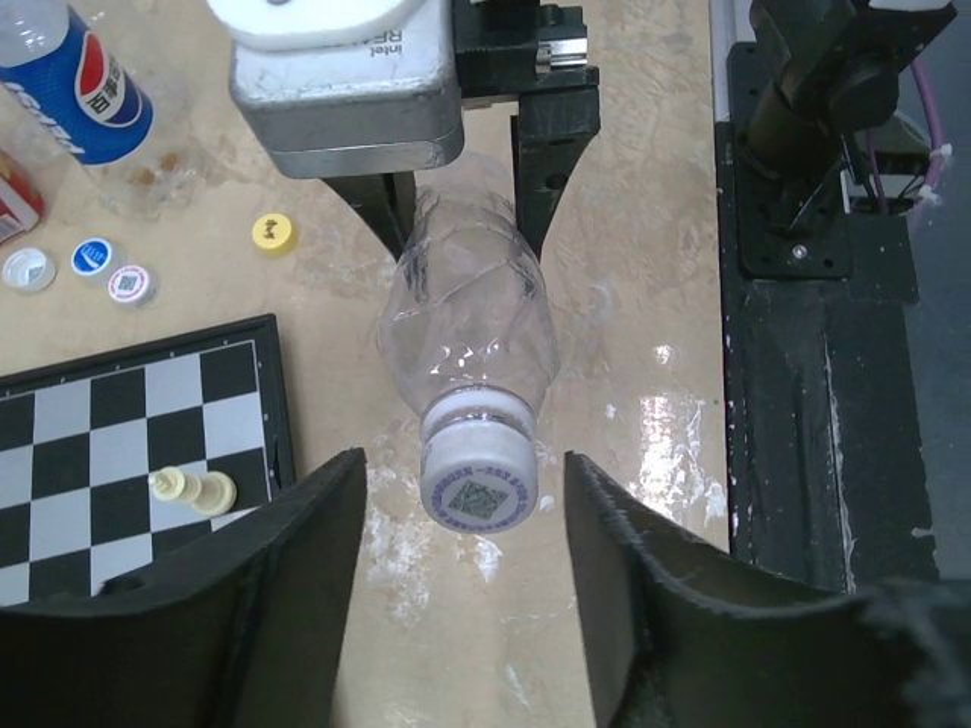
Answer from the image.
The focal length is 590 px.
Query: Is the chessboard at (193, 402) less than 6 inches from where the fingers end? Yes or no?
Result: no
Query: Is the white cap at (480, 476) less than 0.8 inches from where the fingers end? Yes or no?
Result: yes
